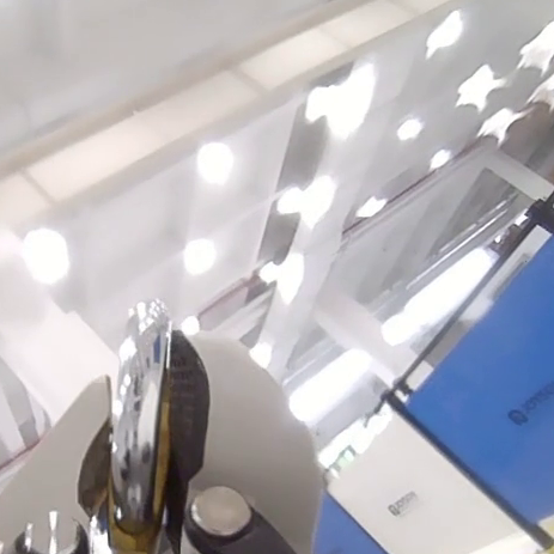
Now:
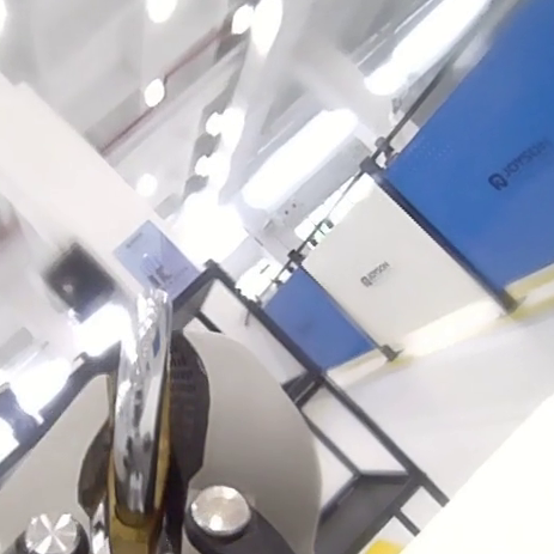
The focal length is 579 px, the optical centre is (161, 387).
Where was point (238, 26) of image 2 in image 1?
[265, 278]
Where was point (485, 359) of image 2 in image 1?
out of view
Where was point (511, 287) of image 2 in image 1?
[546, 523]
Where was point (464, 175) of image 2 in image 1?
[483, 411]
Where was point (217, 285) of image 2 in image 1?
hidden
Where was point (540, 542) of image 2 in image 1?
out of view
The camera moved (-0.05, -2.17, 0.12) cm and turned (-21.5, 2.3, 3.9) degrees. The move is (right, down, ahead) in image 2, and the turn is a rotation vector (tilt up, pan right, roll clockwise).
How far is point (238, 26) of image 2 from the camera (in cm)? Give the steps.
Same point in image 1: (265, 278)
Lens distortion: too large to triangulate
Depth by eye ~ 527.5 cm
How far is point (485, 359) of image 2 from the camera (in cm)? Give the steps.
Same point in image 1: out of view, so can't triangulate
Depth by eye ~ 274.0 cm
